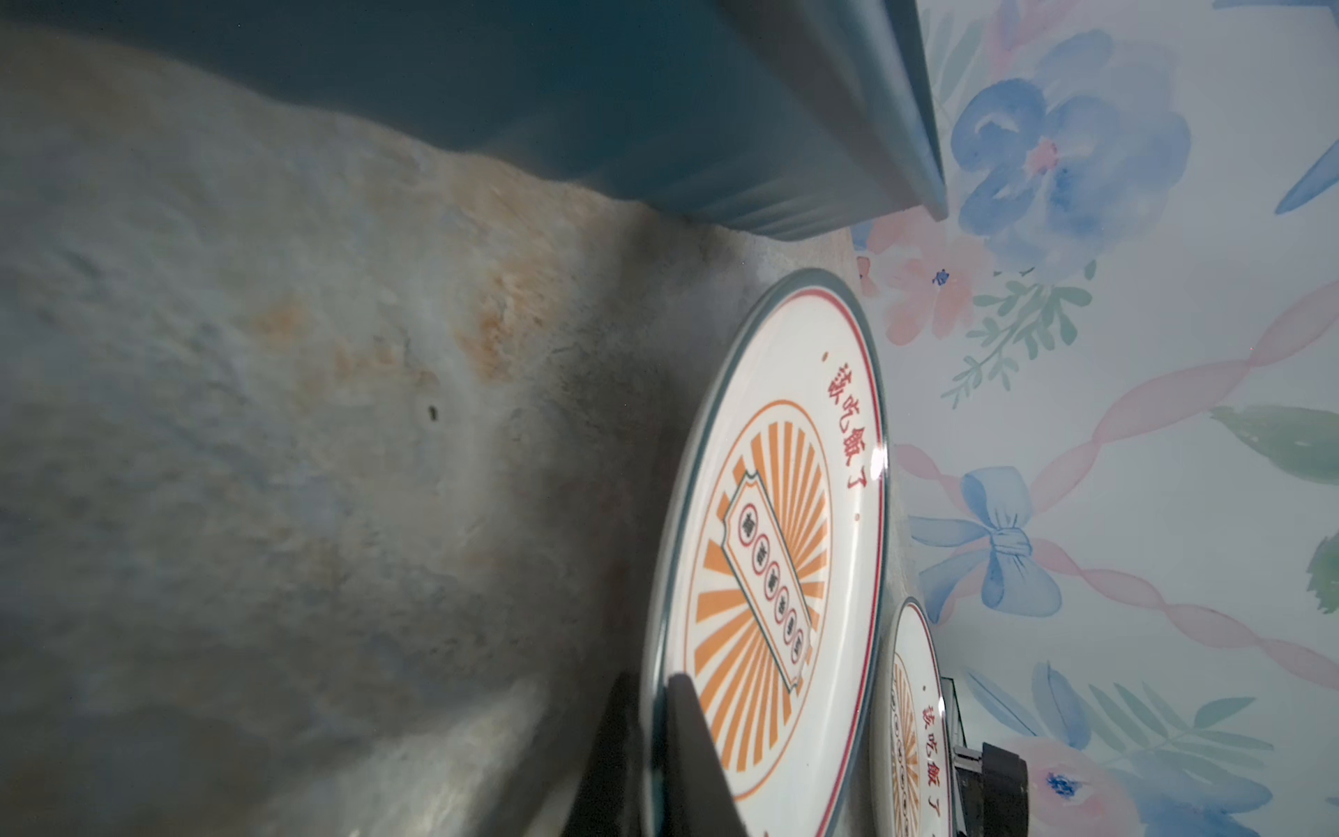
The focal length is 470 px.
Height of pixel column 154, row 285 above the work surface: 0 centimeters.
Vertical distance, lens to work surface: 8 centimeters.
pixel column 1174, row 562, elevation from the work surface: 18 centimeters.
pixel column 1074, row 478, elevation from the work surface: 13 centimeters.
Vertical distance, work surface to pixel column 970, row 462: 5 centimeters.
